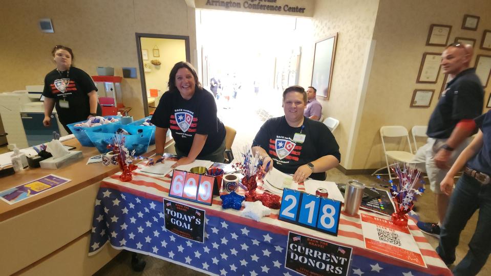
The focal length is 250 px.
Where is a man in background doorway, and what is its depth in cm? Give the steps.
Location: (450, 125)
Edges: (427, 232), (467, 45)
Size in the image = sqrt((467 - 427)**2 + (232 - 45)**2) = 191 px
Actual size ~ 168.1 cm
Depth = focal length * actual size / size in the image = 250 * 168.1 / 191 = 220.0 cm
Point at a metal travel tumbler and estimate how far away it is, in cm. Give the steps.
Location: (353, 197)
Edges: (350, 215), (356, 180)
Size in the image = sqrt((356 - 350)**2 + (215 - 180)**2) = 36 px
Actual size ~ 19.7 cm
Depth = focal length * actual size / size in the image = 250 * 19.7 / 36 = 136.8 cm
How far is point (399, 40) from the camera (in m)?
3.321
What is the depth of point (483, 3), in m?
3.303
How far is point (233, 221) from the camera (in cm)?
139.2
